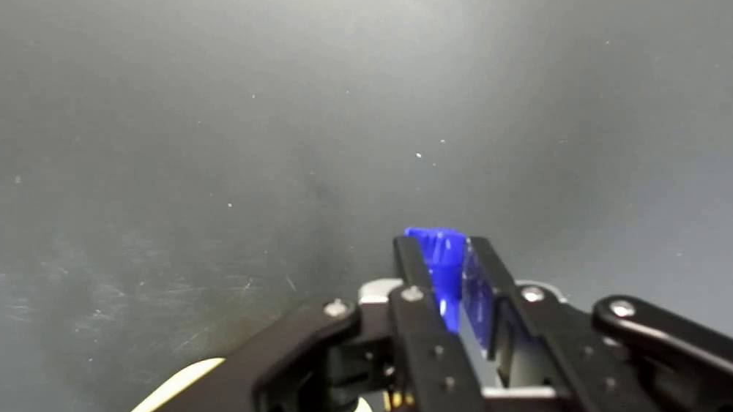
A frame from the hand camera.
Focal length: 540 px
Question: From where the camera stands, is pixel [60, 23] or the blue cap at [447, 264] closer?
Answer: That's the blue cap at [447, 264].

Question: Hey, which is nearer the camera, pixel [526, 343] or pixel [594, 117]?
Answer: Closer: pixel [526, 343]

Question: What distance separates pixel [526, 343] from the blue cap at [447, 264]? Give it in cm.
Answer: Somewhere around 6.1 cm.

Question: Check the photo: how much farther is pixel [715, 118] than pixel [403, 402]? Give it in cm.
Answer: Around 15.4 cm deeper.

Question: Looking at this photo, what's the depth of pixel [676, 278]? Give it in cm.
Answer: Roughly 26.1 cm.

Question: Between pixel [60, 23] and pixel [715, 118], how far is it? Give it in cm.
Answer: ~31.6 cm

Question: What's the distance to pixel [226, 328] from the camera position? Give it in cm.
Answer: Estimated at 27.0 cm.

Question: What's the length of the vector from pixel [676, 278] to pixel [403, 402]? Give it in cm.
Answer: They're about 21.3 cm apart.

